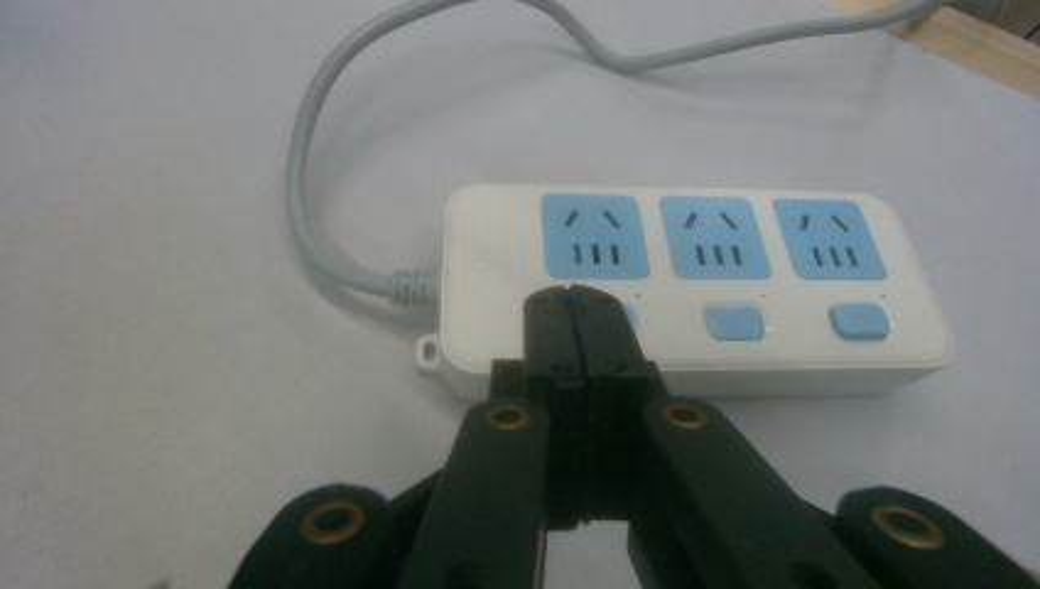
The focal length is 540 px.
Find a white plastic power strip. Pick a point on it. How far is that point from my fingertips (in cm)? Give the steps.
Where the fingertips would meet: at (561, 325), depth ≈ 11.2 cm
White plastic power strip: at (692, 295), depth ≈ 17.1 cm
Ahead = object depth - fingertip depth = 17.1 - 11.2 = 5.9 cm
Right of the fingertips ≈ 4.7 cm
Down from the fingertips ≈ -0.6 cm
Distance = √(ahead² + right² + down²) = √(5.9² + 4.7² + (-0.6)²) = 7.6 cm
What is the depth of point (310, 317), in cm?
18.9
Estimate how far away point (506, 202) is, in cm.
18.3
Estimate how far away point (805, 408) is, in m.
0.189
